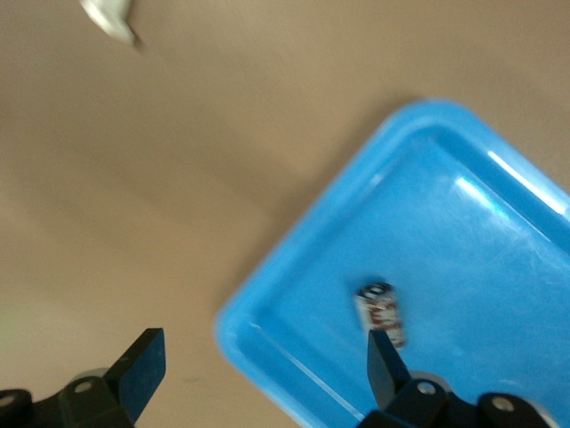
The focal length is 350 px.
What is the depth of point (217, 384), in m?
0.342
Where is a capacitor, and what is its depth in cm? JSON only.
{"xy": [380, 312], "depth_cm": 25.3}
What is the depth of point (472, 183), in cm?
24.5
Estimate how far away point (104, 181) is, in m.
0.316
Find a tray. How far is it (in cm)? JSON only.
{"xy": [498, 267], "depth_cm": 25.4}
